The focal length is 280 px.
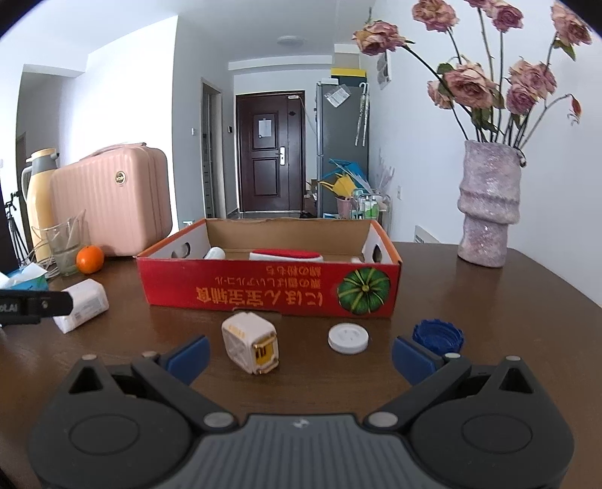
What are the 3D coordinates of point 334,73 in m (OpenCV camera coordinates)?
(0.358, -2.234, 2.571)

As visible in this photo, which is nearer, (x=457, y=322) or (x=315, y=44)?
(x=457, y=322)

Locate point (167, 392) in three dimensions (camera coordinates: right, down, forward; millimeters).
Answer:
(-36, 32, 64)

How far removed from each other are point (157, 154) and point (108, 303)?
1.180 ft

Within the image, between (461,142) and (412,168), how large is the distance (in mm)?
605

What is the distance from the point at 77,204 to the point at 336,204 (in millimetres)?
2674

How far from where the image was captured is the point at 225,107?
3.743 metres

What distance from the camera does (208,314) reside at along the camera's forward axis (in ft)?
1.076

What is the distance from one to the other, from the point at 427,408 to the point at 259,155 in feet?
16.000

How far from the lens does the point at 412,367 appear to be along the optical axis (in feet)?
0.353

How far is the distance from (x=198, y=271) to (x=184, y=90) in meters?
3.104

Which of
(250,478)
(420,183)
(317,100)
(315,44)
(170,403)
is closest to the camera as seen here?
(250,478)

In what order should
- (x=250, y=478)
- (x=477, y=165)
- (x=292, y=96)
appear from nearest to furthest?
(x=250, y=478)
(x=477, y=165)
(x=292, y=96)

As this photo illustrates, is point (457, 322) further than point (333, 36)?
No

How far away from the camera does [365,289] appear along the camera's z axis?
0.986 feet

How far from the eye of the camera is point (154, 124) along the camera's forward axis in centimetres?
225.3

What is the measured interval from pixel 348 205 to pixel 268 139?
2627mm

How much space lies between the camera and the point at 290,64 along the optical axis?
358.5 centimetres

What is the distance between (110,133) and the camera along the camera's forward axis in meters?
2.257

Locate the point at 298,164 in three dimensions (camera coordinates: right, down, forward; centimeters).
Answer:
(-7.4, -180.3, 447.1)

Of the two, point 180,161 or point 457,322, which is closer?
point 457,322

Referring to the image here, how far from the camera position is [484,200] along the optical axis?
42.2 centimetres

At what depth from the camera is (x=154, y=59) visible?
6.424 ft
